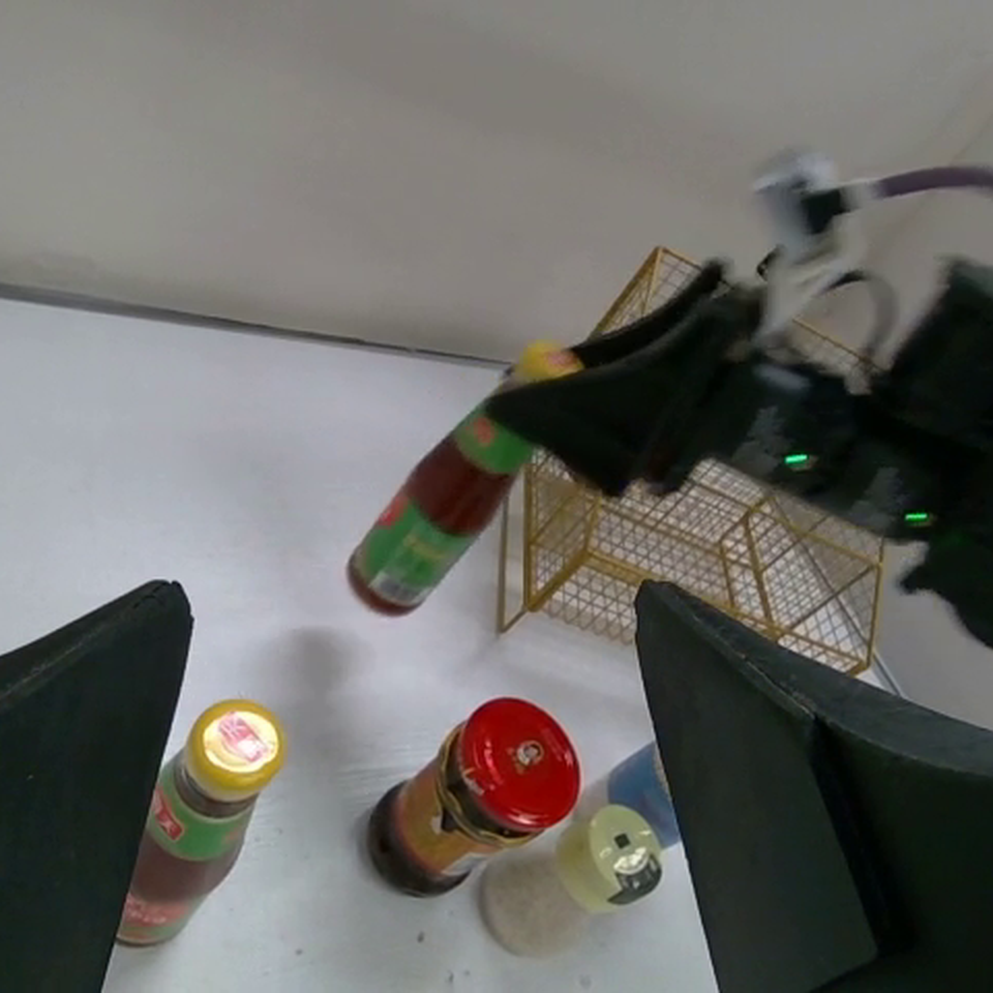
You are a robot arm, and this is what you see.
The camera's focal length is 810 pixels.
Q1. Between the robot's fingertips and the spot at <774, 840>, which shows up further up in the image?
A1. In the image, the robot's fingertips appear further up.

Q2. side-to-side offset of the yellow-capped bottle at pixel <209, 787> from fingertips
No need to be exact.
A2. 3 in to the left, more or less.

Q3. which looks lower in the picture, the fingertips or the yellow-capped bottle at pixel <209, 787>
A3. In the picture, the yellow-capped bottle at pixel <209, 787> appears lower than the fingertips.

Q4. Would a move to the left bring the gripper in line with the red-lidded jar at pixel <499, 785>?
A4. No.

